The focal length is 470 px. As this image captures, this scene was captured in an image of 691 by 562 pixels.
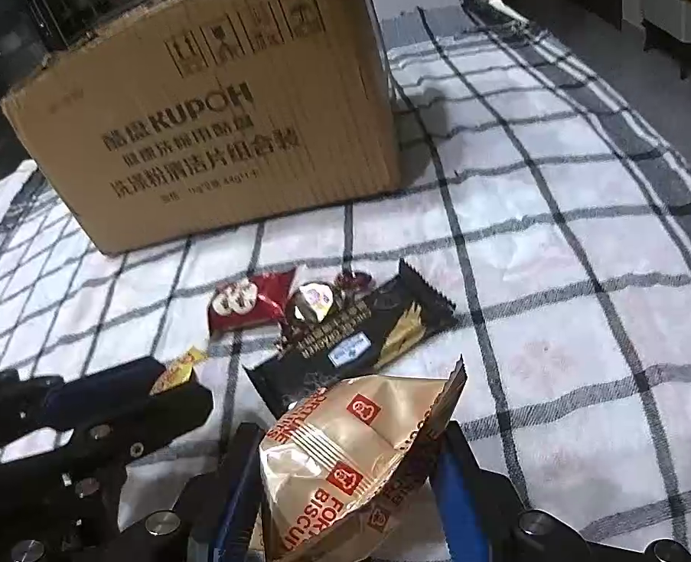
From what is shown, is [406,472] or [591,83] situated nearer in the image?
[406,472]

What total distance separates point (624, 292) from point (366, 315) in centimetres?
12.2

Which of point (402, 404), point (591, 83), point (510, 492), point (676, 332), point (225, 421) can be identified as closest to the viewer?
point (510, 492)

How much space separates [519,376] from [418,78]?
0.313 metres

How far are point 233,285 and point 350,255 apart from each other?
0.218 feet

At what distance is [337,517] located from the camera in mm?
94

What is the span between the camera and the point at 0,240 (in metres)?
0.477

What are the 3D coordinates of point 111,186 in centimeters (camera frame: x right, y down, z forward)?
(-15.7, -6.5, 28.5)

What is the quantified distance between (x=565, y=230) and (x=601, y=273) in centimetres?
3.4

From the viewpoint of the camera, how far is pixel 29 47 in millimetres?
1275

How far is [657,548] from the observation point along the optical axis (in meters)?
0.061

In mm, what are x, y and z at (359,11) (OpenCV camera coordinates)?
(7, -135, 209)

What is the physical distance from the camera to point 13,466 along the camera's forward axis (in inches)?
3.86

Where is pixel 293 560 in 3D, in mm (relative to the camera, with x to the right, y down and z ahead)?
(-11, 61, 89)

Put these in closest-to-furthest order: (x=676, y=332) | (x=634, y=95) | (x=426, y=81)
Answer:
(x=676, y=332) < (x=426, y=81) < (x=634, y=95)

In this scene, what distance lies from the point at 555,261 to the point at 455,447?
0.147 metres

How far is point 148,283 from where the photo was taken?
30.1cm

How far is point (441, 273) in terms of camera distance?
0.759ft

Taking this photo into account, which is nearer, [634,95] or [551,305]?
[551,305]

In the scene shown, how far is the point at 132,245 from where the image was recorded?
326 mm

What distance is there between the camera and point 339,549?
94 mm

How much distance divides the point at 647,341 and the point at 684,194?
110mm

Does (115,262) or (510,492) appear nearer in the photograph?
(510,492)
